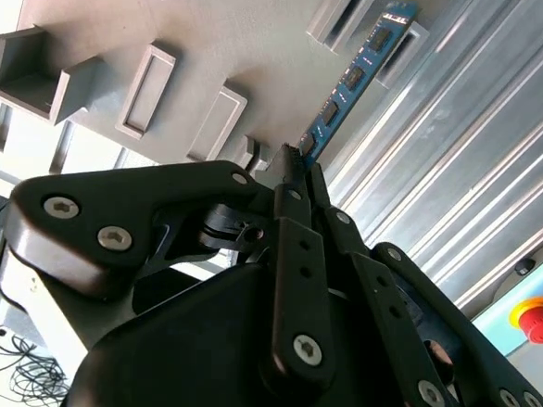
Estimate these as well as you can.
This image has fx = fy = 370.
The red stop button at (541, 321) has a depth from the camera of 282 mm.
The direct distance between the gray slotted rack at (160, 26) and the red stop button at (541, 321) works out to 341 mm.
Relative to the camera, the spot at pixel (118, 21) sits at a depth of 207 mm.
Measured point to point, the spot at pixel (183, 305) and the spot at pixel (145, 88) are 181 mm apart.
